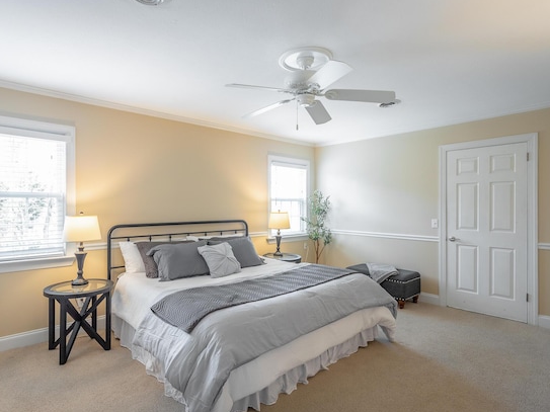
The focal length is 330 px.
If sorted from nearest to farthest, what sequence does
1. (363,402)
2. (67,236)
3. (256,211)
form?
(363,402)
(67,236)
(256,211)

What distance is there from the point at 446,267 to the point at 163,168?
413 cm

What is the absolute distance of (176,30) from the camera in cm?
221

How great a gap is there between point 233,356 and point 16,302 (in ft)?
8.27

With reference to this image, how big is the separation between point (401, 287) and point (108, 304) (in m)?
3.63

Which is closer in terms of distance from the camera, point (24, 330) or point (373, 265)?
point (24, 330)

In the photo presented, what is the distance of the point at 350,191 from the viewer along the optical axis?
582 centimetres

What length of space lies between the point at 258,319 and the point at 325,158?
4.30m

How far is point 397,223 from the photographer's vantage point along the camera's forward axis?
5.25 m

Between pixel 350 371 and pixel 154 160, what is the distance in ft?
10.6

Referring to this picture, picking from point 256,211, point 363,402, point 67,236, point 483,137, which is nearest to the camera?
point 363,402

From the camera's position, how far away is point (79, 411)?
2.23 m

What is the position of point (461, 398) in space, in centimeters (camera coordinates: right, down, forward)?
(138, 143, 252)

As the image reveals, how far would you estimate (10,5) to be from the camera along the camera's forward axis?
74.4 inches

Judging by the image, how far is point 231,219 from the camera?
16.3ft

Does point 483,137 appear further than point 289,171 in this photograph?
No

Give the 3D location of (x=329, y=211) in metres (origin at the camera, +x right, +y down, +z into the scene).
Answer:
(1.00, 0.09, 6.10)

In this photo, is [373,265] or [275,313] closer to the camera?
[275,313]

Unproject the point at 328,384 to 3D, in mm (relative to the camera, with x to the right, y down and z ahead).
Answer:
(424, 1423, 2663)

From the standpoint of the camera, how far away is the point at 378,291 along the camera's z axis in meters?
3.42

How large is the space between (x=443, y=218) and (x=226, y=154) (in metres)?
3.26

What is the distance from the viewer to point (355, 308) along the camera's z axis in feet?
10.1

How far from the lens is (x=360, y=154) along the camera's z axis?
5683 millimetres
